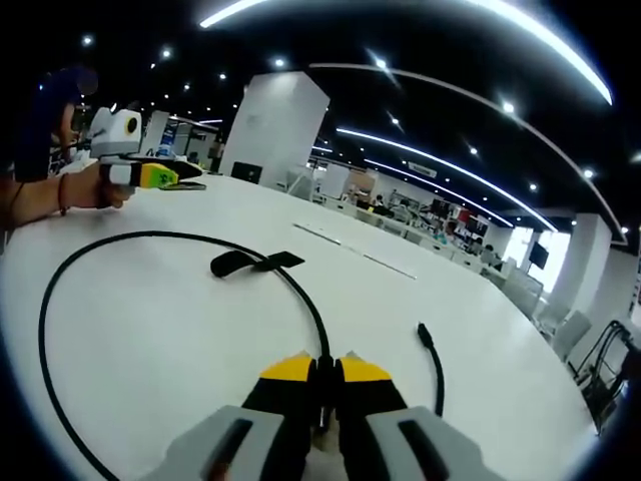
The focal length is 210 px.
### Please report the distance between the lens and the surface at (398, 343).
0.17 m from the camera.

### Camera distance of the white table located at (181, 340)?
It's about 0.10 m away.

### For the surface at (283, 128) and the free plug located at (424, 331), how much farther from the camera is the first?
2.29 m, approximately.

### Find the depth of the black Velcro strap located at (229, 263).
It's 0.18 m away.

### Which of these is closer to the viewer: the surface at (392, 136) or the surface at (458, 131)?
The surface at (458, 131), I think.

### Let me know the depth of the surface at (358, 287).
Looks like 0.26 m.

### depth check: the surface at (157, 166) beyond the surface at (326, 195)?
no

